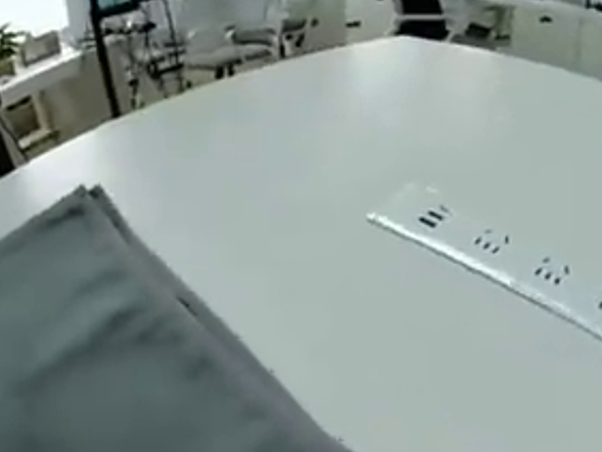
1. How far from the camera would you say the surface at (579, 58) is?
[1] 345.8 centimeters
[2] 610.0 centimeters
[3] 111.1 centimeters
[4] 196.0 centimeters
[4] 196.0 centimeters
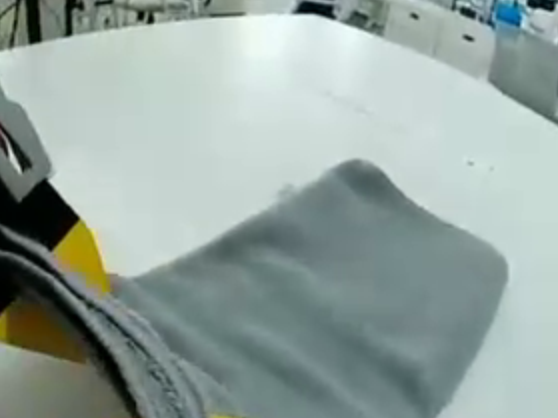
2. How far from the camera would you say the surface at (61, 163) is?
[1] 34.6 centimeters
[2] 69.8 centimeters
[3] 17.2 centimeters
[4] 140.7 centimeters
[1] 34.6 centimeters
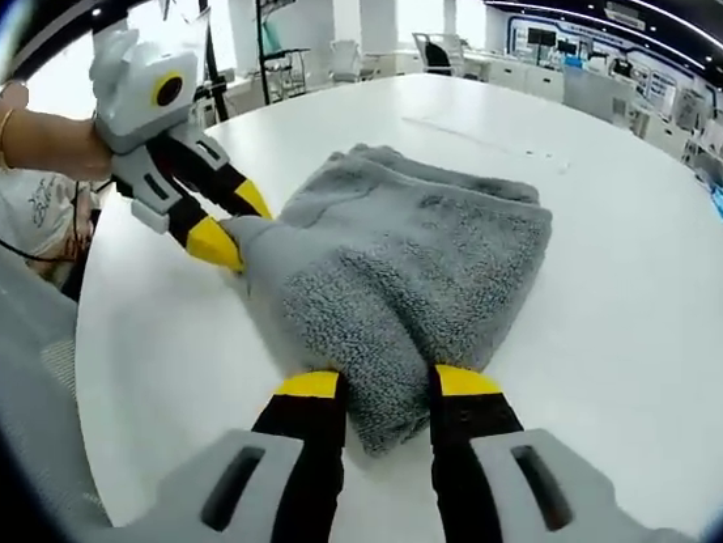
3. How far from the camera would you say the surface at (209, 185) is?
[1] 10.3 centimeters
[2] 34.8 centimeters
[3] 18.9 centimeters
[3] 18.9 centimeters
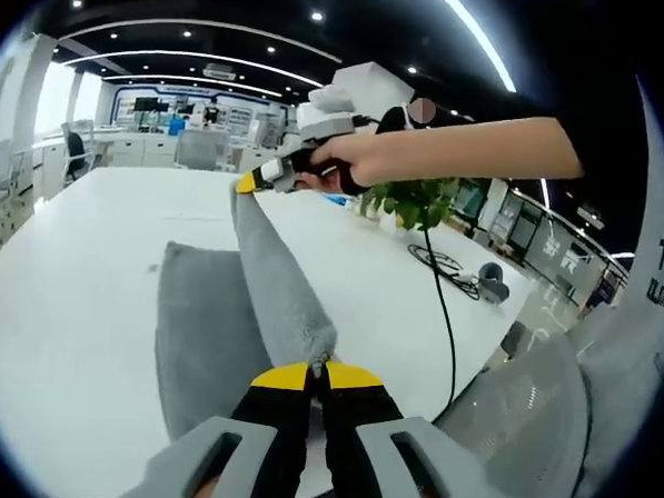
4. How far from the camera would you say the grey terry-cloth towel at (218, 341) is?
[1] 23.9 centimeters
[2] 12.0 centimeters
[1] 23.9 centimeters
